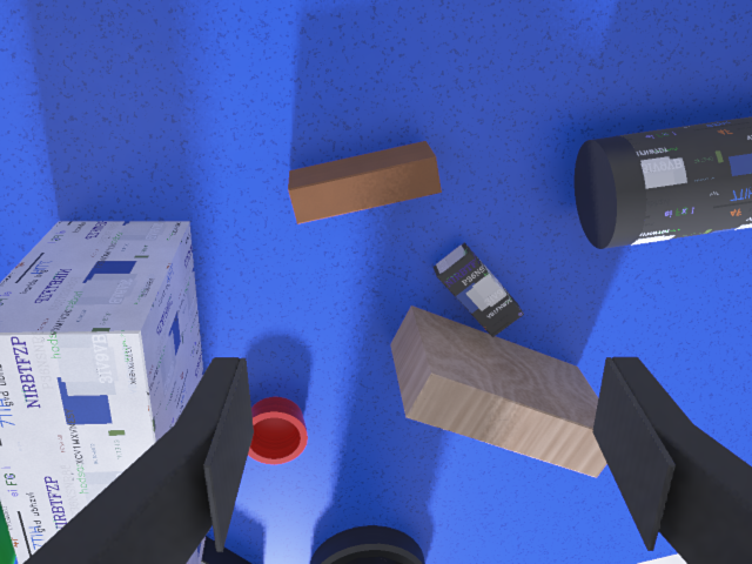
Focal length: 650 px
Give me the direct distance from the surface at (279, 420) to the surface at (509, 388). 16 cm
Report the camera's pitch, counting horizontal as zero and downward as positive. 63 deg
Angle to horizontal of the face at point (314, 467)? 0 deg
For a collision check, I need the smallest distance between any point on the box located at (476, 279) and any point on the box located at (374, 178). 5 cm
